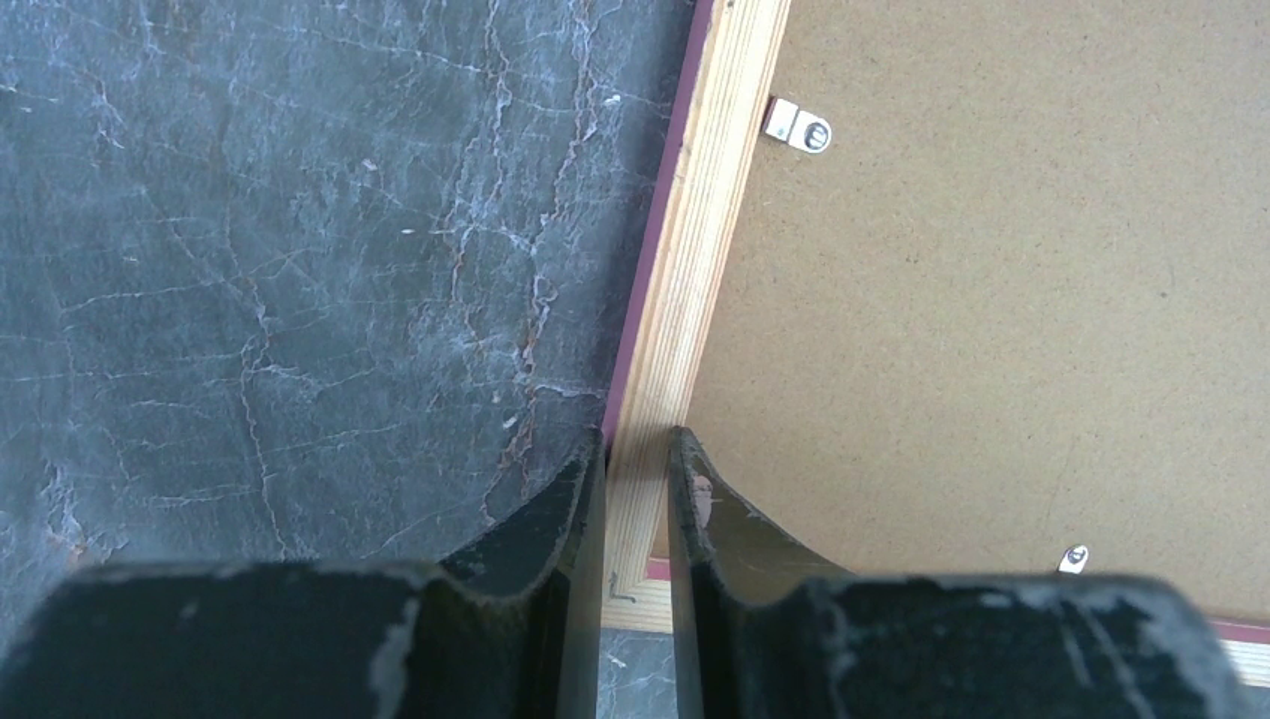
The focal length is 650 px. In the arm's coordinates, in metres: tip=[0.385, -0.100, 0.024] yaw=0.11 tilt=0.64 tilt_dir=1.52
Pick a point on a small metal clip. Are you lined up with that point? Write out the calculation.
Small metal clip: at (800, 128)
Going straight down, the gripper lands at: (637, 442)
Offset right in the picture ≈ 0.038 m
Offset up in the picture ≈ 0.069 m
Picture right, in the arm's axes = (cos(yaw), sin(yaw)) = (cos(0.11), sin(0.11)) = (0.994, 0.110)
Picture up, in the arm's axes = (-sin(yaw), cos(yaw)) = (-0.110, 0.994)
Move = offset right × picture right + offset up × picture up = 0.038 × (0.994, 0.110) + 0.069 × (-0.110, 0.994) = (0.030, 0.073) m
Target = tip + move = (0.385, -0.100) + (0.030, 0.073) = (0.415, -0.027) m
Length of the move = √(0.030² + 0.073²) = 0.079 m
Lined up (within 0.02 m)? 0.079 ≥ 0.02, so no
